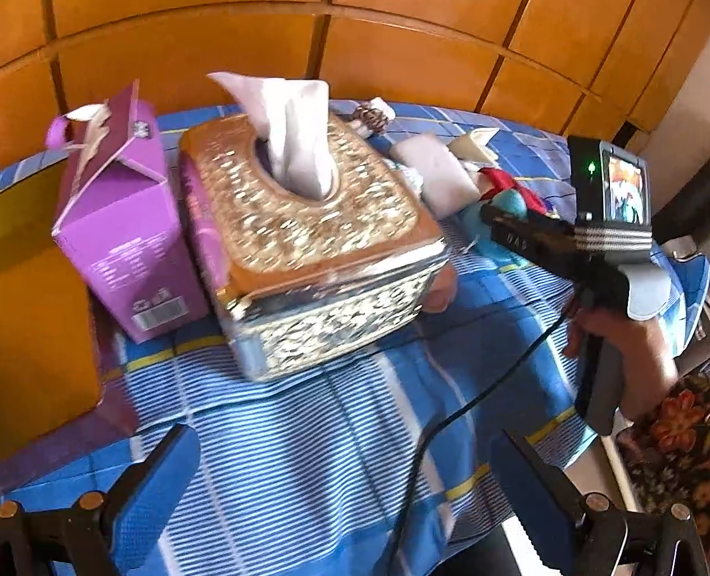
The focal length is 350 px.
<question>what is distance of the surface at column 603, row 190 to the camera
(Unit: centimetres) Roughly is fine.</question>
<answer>17 centimetres</answer>
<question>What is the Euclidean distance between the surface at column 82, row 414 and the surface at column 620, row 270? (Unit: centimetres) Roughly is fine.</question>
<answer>31 centimetres</answer>
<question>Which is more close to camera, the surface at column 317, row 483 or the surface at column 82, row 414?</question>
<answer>The surface at column 82, row 414</answer>
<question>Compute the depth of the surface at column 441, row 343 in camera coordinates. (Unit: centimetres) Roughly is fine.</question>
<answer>25 centimetres</answer>
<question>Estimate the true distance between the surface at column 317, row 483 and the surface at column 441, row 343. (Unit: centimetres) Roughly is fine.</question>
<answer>14 centimetres</answer>
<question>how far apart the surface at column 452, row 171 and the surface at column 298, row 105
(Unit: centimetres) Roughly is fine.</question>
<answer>23 centimetres</answer>
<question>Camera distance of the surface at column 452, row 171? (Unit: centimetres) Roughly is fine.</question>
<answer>35 centimetres</answer>
